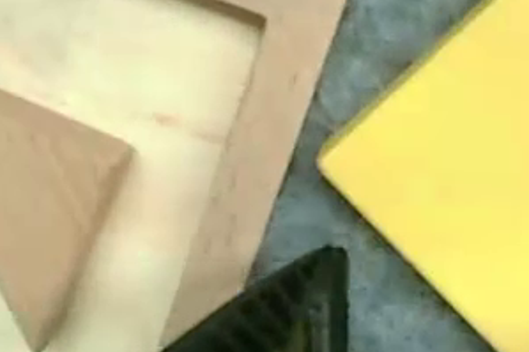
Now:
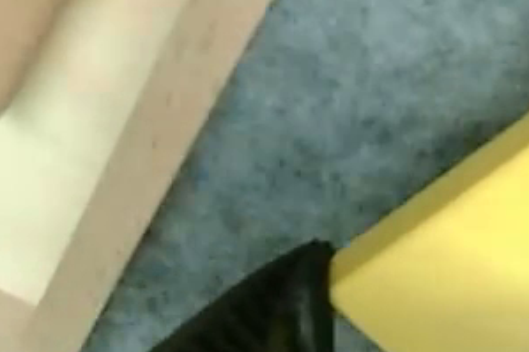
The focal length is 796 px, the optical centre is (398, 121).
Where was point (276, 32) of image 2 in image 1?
[288, 214]
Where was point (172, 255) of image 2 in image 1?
out of view
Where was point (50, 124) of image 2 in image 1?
[91, 351]
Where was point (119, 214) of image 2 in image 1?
out of view
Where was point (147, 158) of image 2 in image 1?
out of view
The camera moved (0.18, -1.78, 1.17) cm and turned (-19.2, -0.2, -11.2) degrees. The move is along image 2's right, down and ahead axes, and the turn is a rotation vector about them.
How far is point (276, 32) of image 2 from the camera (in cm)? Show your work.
In image 1: (288, 214)
Lens distortion: small
With the camera's turn undone = (288, 214) rotated by (19.2, 0.2, 11.2) degrees = (299, -78)
Disparity in y = -78 − 32 = -110 px
Pixels from centre = -78 − 121 = -199 px
Depth = (focal length × move down − pixels from centre × move ahead) ÷ disparity = (796 × (-1.78) − (-199) × 1.17) ÷ (-110) = (-1416.88 − (-232.83)) ÷ (-110) = -1184.05 ÷ (-110) = 10.8 cm
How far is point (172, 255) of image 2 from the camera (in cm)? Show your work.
In image 1: out of view, so can't triangulate
Depth ≈ 13.7 cm
